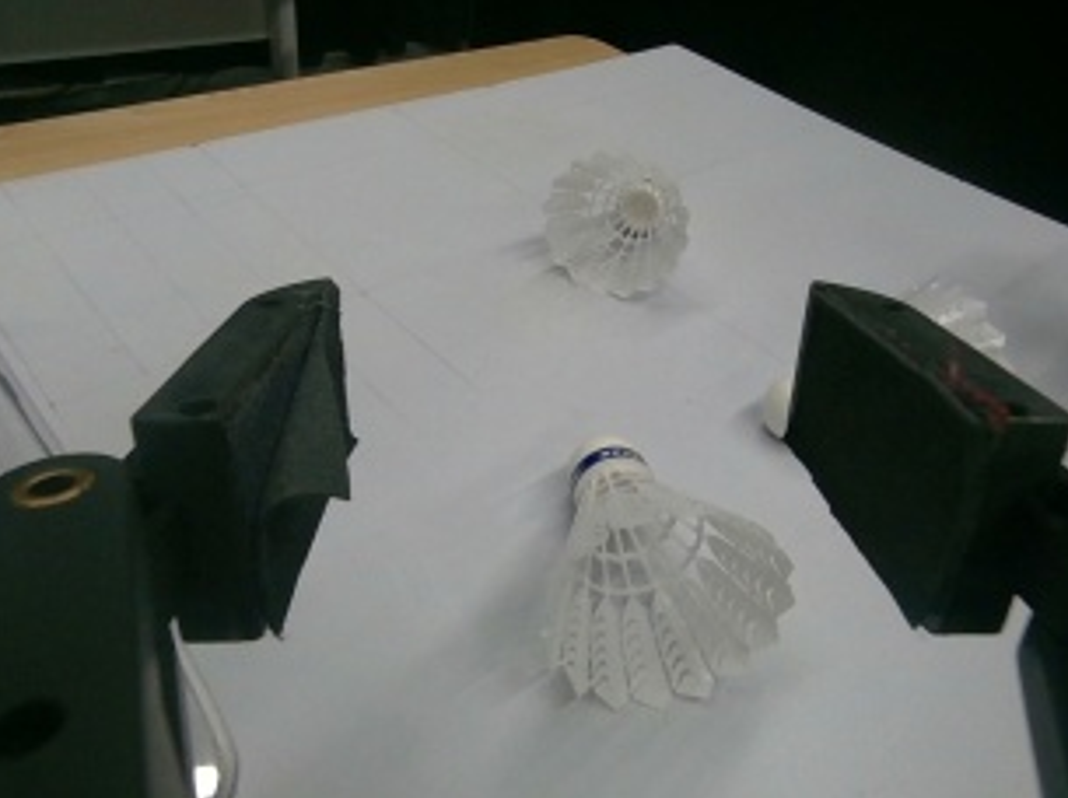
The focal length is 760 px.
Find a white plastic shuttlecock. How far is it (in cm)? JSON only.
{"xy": [618, 215], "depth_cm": 33.4}
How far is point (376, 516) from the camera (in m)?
0.232
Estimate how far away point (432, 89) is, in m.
0.537
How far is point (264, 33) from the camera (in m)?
1.659
